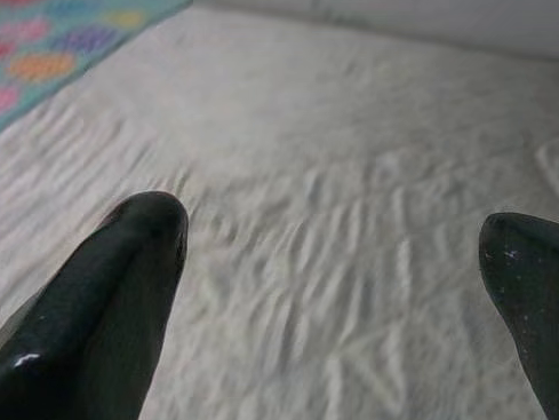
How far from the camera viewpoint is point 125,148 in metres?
0.738

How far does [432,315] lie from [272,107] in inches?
19.83

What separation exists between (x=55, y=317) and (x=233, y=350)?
430 mm

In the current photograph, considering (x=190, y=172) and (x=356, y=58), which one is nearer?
(x=190, y=172)

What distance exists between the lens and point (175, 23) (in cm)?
117.4

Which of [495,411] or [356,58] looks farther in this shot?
[356,58]

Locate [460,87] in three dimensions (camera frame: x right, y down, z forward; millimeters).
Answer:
(406, -274, 1018)

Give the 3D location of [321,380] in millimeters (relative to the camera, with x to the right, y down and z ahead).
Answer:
(41, 164, 453)

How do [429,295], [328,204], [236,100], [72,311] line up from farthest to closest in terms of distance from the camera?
[236,100]
[328,204]
[429,295]
[72,311]

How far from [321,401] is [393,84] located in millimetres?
750

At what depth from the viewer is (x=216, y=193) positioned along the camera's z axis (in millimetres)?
663

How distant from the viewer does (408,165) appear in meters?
0.758

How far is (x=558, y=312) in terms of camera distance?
7.1cm

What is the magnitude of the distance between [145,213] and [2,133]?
784 millimetres

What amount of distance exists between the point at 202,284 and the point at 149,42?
729mm

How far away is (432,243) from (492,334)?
0.480ft

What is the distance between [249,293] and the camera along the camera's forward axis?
0.529 metres

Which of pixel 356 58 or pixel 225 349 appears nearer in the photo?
pixel 225 349

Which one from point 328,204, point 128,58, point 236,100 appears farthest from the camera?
point 128,58

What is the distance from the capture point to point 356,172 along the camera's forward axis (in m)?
0.730

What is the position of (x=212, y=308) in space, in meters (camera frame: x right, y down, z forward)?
(-0.071, 0.106, 0.511)

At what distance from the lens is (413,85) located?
3.308ft

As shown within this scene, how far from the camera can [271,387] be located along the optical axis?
44.5cm
